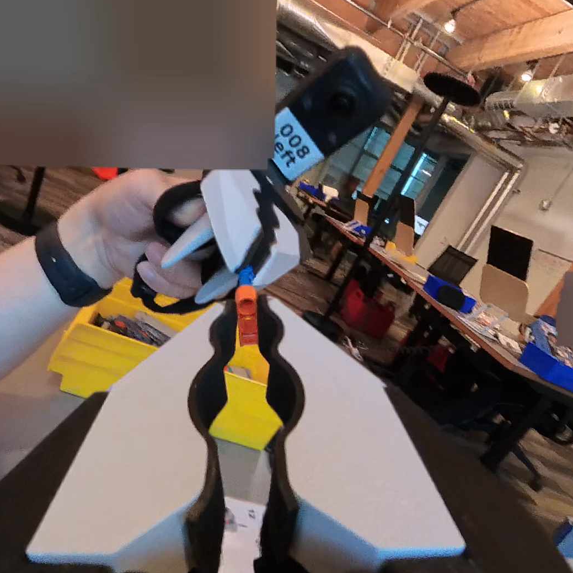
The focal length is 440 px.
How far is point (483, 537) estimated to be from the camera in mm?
64

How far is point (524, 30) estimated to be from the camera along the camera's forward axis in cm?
555.7

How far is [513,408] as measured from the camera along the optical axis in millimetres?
2438

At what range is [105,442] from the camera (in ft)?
0.25

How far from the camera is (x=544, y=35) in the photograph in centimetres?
517.0

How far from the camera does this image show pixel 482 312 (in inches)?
110.30

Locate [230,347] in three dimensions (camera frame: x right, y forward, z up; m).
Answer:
(-0.017, 0.127, -0.019)

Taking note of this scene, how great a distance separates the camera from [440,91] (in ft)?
10.74

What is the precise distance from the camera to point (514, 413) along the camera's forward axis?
7.800 feet

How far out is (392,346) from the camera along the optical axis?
13.986 feet

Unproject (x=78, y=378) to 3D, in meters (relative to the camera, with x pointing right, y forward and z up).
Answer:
(-0.241, 0.482, -0.110)

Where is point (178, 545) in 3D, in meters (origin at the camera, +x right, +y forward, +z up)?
(-0.017, 0.063, -0.041)
